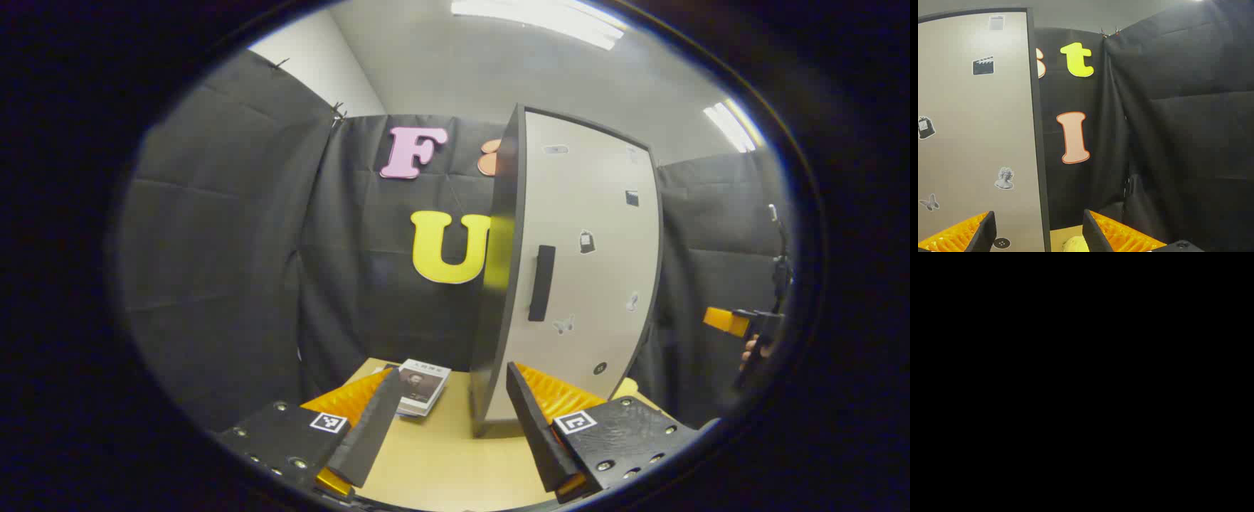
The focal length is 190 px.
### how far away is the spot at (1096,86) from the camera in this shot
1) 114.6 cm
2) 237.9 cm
1)

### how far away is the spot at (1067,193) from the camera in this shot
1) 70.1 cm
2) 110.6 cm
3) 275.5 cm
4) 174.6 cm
2)

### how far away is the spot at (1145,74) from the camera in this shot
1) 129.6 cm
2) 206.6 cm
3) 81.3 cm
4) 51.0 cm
3)

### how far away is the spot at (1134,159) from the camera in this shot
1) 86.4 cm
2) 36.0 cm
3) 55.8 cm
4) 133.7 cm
1)

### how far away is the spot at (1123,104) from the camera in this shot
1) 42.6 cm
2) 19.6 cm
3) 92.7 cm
3)

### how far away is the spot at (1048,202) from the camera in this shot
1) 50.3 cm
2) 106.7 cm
2)

